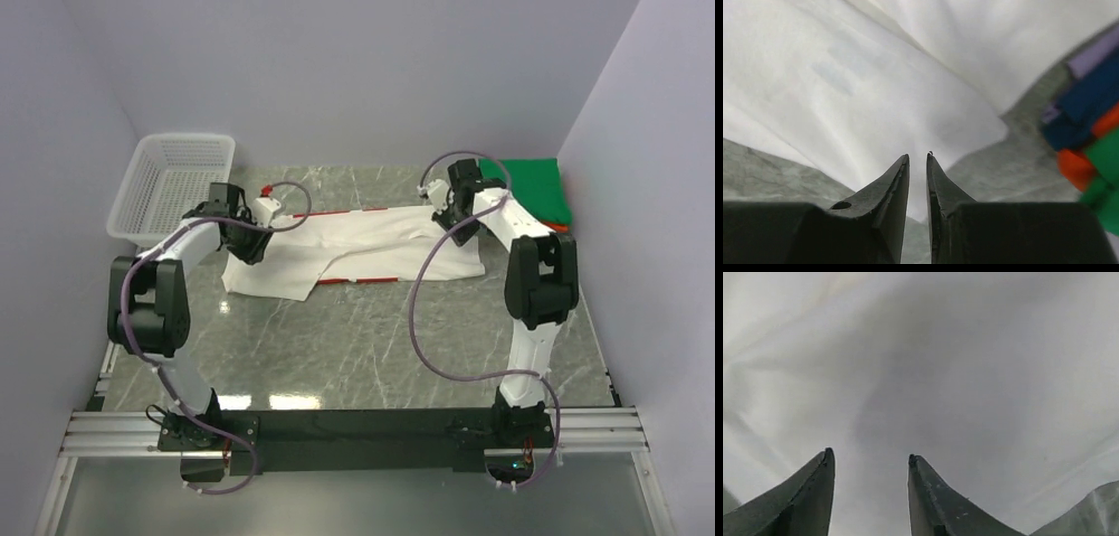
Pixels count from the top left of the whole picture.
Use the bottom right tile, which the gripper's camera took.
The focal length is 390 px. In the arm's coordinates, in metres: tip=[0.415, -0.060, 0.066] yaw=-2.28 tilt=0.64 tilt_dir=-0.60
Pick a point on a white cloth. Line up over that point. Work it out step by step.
White cloth: at (967, 325)
Going straight down, the gripper lands at: (881, 430)
Gap right in the image ≈ 0.037 m
Gap up in the image ≈ 0.052 m
Image right, in the arm's axes = (cos(yaw), sin(yaw)) = (cos(-2.28), sin(-2.28)) = (-0.651, -0.759)
Image up, in the arm's axes = (-sin(yaw), cos(yaw)) = (0.759, -0.651)
Move = gap right · image right + gap up · image up = 0.037 · (-0.651, -0.759) + 0.052 · (0.759, -0.651) = (0.015, -0.062) m
Goal = tip + move = (0.415, -0.060) + (0.015, -0.062) = (0.430, -0.122) m
Length of the move = √(0.015² + (-0.062)²) = 0.064 m
Lined up already (within 0.02 m)? 0.064 ≥ 0.02, so no
